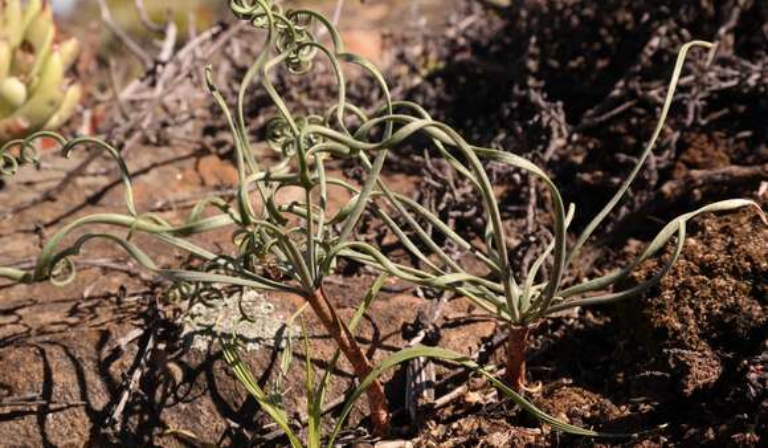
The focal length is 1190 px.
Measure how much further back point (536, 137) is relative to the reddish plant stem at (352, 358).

0.116 m.

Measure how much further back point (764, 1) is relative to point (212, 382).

0.107 m.

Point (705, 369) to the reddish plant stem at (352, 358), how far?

0.095 m.

